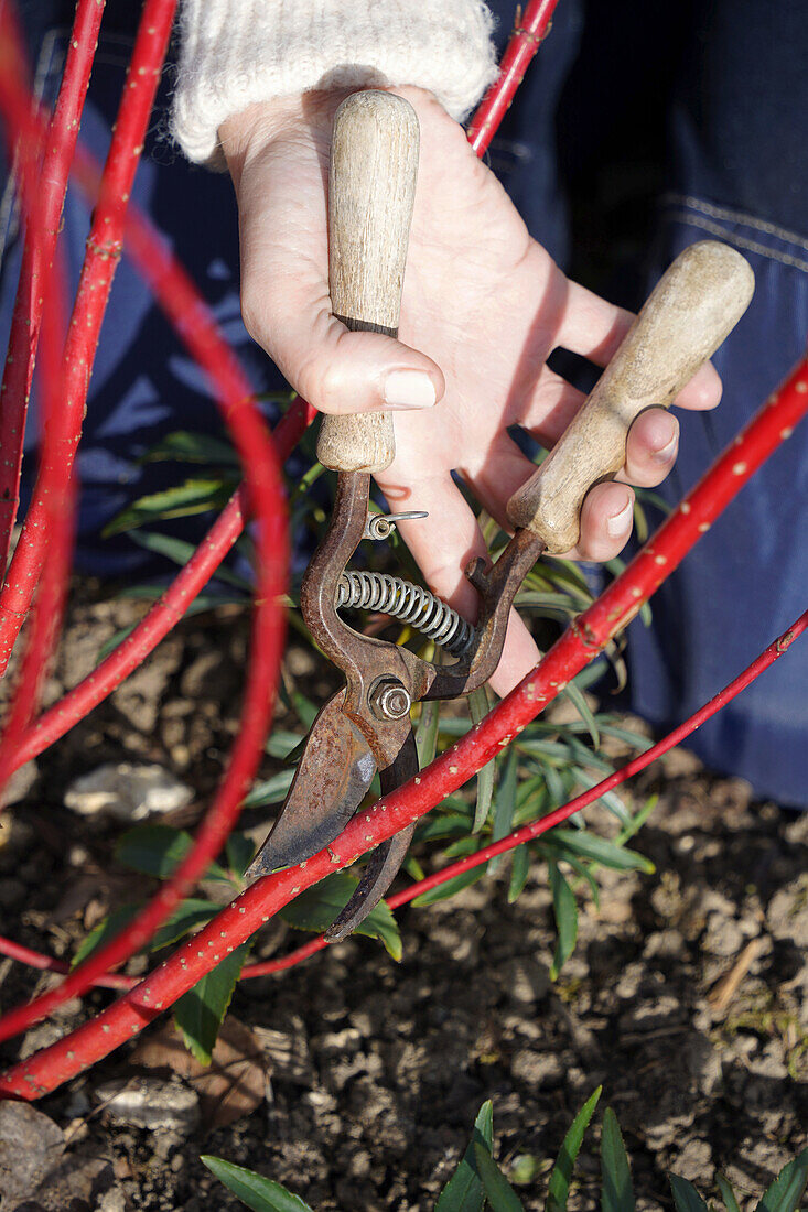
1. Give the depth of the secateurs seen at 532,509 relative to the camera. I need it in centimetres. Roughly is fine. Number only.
36
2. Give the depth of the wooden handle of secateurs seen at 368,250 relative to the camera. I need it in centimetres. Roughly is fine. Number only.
33
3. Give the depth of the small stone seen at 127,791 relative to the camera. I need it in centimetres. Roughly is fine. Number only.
47
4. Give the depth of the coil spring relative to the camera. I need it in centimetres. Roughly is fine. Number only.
34
